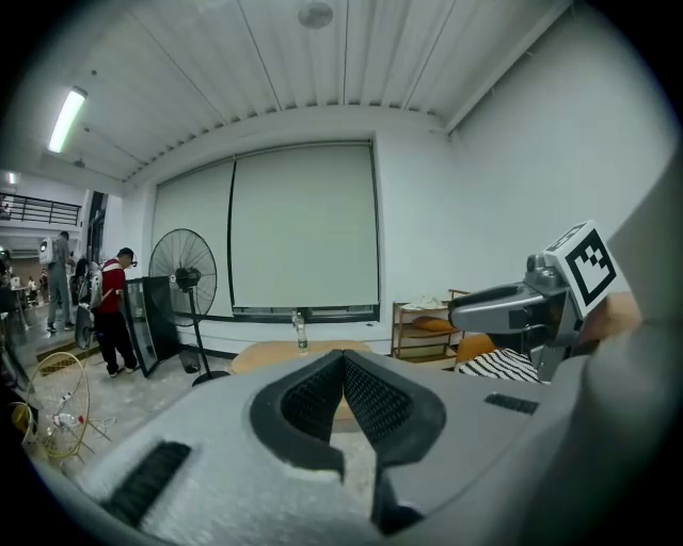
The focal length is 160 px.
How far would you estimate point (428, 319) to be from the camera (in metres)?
1.434

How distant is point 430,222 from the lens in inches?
61.66

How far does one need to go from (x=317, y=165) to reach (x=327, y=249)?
1.025 meters

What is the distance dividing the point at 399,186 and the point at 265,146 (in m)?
1.743

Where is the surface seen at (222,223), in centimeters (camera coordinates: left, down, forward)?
(150.9, -62.5, 170.7)

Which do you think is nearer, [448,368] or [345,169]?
[448,368]

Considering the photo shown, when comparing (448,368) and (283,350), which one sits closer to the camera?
(283,350)

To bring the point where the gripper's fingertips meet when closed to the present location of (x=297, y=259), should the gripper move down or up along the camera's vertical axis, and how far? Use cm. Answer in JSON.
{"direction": "up", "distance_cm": 20.3}

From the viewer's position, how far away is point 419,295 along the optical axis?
1.605 meters

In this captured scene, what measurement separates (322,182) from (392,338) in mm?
1907

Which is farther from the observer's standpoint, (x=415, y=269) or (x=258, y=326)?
(x=258, y=326)

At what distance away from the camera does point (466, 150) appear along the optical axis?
1.359m

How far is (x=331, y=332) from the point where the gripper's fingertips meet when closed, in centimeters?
168.8

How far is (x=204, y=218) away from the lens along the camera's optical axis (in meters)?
1.695

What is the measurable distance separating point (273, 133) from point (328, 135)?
2.134 ft

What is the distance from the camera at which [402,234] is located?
1.567 m

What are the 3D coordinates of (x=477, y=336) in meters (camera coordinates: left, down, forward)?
(-1.013, 0.479, 0.959)

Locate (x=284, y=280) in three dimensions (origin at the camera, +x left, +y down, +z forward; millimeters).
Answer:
(664, 91, 1773)

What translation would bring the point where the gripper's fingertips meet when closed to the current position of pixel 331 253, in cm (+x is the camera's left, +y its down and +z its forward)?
(13.5, -27.3, 166.1)

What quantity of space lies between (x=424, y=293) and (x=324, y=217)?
4.500 feet

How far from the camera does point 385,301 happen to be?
160.7cm

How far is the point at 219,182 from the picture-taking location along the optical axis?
1.675 m

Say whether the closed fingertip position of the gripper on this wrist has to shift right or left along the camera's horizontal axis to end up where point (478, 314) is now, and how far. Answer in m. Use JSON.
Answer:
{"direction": "right", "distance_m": 0.125}

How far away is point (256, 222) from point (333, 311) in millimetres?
1442

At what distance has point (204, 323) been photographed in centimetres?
178.3
